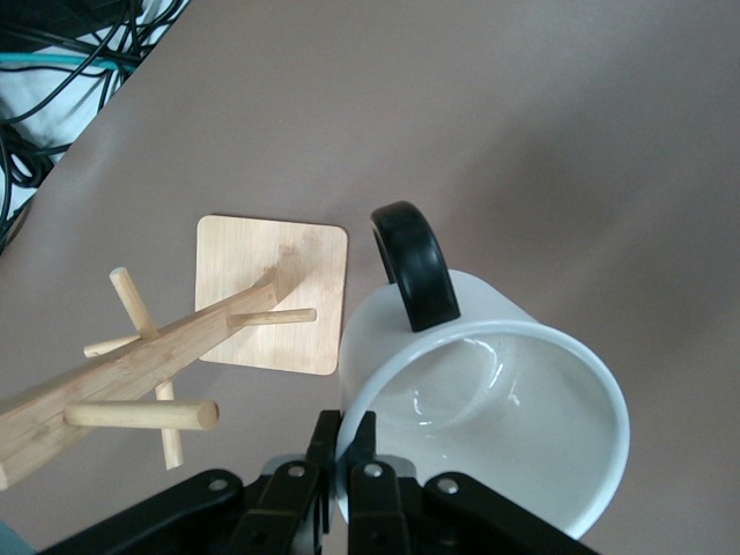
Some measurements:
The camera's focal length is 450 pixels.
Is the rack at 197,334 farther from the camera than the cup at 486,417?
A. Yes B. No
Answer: A.
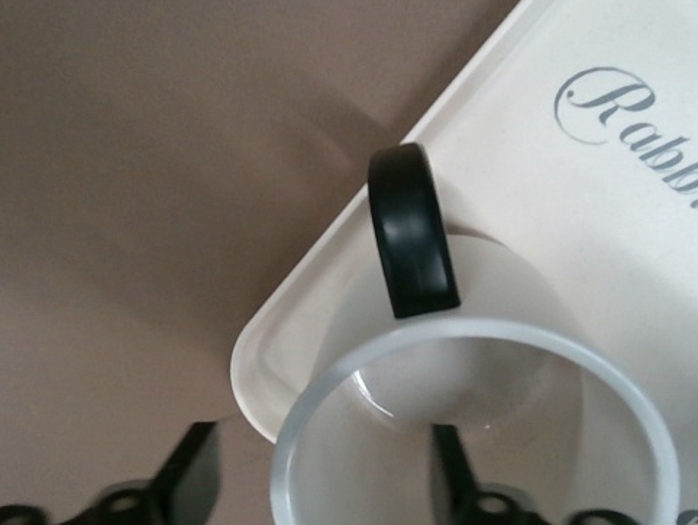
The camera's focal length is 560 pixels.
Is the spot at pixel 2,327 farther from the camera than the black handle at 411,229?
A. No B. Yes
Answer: B.
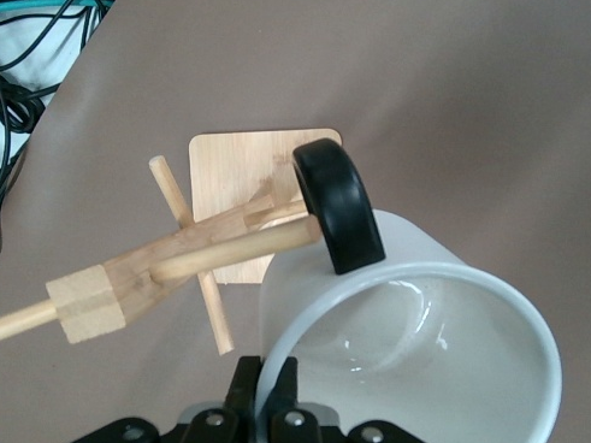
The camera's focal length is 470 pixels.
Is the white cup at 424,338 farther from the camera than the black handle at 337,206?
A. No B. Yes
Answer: B.
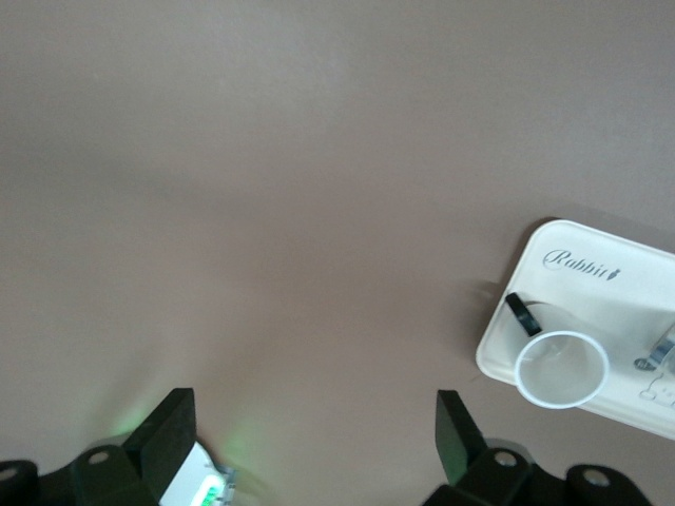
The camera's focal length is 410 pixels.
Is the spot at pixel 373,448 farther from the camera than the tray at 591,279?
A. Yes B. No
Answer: A.
